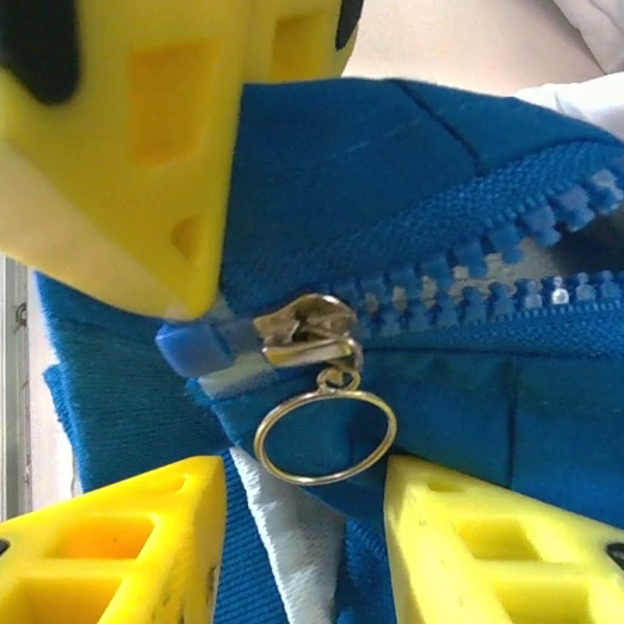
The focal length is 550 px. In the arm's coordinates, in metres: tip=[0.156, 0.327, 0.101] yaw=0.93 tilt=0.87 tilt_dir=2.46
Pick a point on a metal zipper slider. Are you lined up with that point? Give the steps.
Metal zipper slider: at (304, 327)
Going straight down, the gripper lands at: (306, 484)
Gap right in the picture ≈ -0.002 m
Gap up in the picture ≈ 0.016 m
Picture right, in the arm's axes = (cos(yaw), sin(yaw)) = (cos(0.93), sin(0.93)) = (0.598, 0.802)
Picture up, in the arm's axes = (-sin(yaw), cos(yaw)) = (-0.802, 0.598)
Move = gap right * picture right + gap up * picture up = -0.002 * (0.598, 0.802) + 0.016 * (-0.802, 0.598) = (-0.014, 0.008) m
Goal = tip + move = (0.156, 0.327) + (-0.014, 0.008) = (0.142, 0.335) m
Distance to move = sqrt((-0.014)^2 + 0.008^2) = 0.016 m
Lined up (within 0.02 m)? 0.016 < 0.02, so yes
